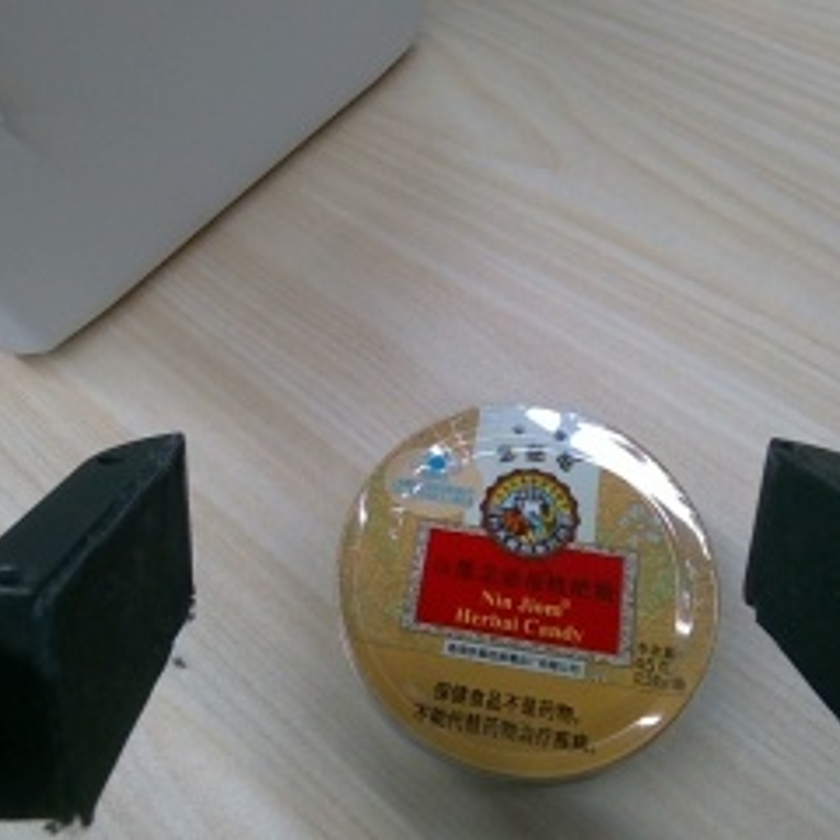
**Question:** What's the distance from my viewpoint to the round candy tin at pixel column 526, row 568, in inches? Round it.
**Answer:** It's 5 inches away.

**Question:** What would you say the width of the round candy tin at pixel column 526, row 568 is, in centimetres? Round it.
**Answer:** Best guess: 7 centimetres.

